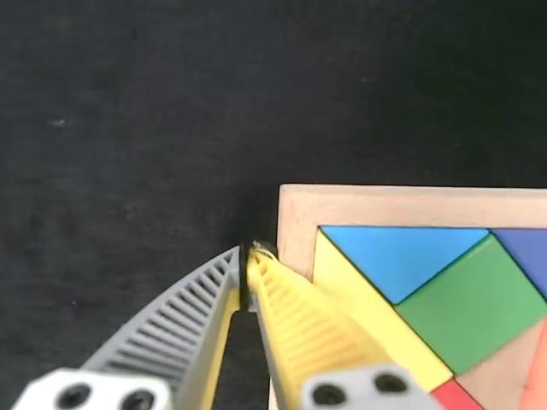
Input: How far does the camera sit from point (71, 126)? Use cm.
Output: 10.0 cm, roughly.
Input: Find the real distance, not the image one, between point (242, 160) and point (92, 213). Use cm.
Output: About 4.5 cm apart.
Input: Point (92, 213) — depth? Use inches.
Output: Estimated at 4.3 in.
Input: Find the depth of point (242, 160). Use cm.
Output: I'd estimate 10.5 cm.
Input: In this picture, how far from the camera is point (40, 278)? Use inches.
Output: It's roughly 4.5 in from the lens.
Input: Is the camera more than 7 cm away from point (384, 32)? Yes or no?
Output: yes
